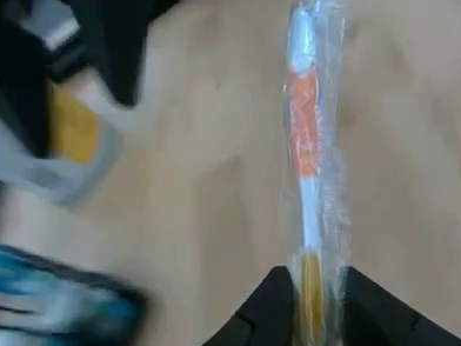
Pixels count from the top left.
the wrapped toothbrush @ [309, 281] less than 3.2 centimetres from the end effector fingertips Yep.
